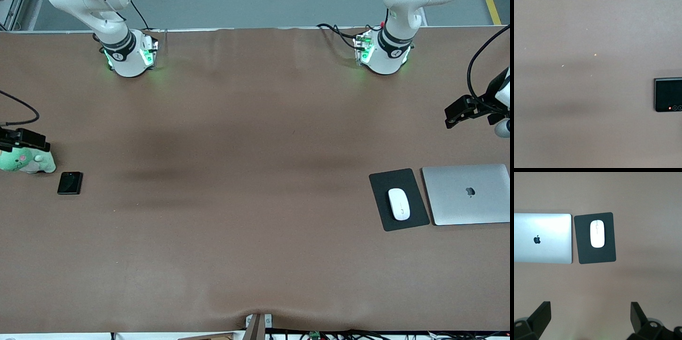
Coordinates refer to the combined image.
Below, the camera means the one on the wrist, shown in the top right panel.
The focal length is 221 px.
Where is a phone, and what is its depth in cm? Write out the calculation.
Position in the image: (670, 94)
Edge pixels: (669, 77), (669, 111)
Size in the image = 111 - 77 = 34 px
Actual size ≈ 8.3 cm
Depth = focal length × actual size / size in the image = 221 × 8.3 / 34 = 54.0 cm
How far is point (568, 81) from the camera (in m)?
0.542
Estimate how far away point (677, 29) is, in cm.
49.8
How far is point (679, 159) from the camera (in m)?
0.586
